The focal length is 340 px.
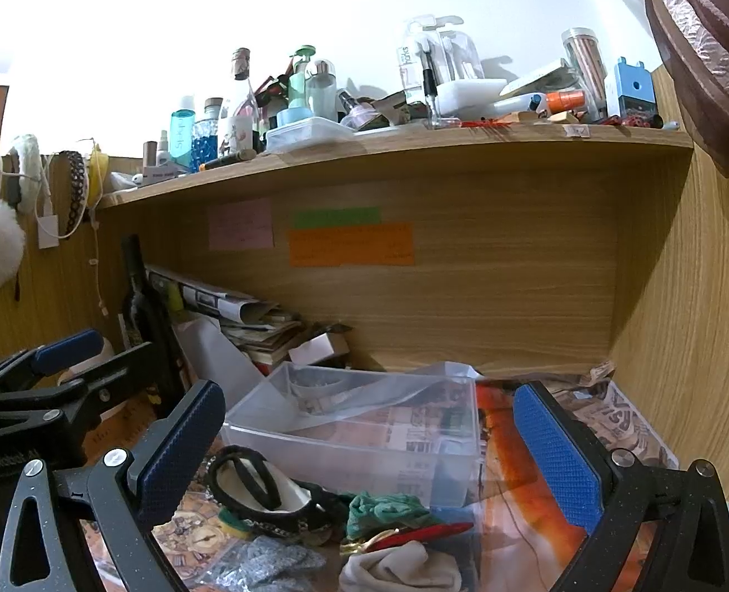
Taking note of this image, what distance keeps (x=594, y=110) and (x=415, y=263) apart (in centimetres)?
33.4

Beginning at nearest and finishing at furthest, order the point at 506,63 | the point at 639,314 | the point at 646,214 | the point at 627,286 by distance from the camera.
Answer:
the point at 646,214, the point at 639,314, the point at 627,286, the point at 506,63

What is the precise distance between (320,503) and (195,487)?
17.6 cm

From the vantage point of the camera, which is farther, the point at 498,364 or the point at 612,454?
the point at 498,364

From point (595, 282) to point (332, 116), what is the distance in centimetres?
44.1

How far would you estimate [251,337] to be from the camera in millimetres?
482

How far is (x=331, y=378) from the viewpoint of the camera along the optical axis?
46.0 centimetres

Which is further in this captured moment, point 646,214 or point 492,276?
point 492,276

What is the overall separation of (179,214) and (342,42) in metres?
0.457

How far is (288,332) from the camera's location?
1.770 feet

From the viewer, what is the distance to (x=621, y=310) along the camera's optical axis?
15.48 inches

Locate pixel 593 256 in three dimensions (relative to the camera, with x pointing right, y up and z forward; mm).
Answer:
(338, 57, 422)

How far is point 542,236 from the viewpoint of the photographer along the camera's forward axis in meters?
0.443

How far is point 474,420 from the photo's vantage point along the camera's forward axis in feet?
1.041

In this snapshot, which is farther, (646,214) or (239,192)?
(239,192)

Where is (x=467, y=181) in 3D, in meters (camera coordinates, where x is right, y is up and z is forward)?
(0.147, 0.164, 0.457)

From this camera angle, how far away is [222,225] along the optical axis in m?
0.594

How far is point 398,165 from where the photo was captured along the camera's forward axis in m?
0.355

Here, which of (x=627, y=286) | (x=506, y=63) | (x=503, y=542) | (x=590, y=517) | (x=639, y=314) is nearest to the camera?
(x=590, y=517)

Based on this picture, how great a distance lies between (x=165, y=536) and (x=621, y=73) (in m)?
0.655

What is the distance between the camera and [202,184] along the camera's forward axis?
0.340m

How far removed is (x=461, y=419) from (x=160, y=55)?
994 millimetres

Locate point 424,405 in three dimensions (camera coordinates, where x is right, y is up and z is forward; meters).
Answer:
(0.084, -0.155, 0.463)
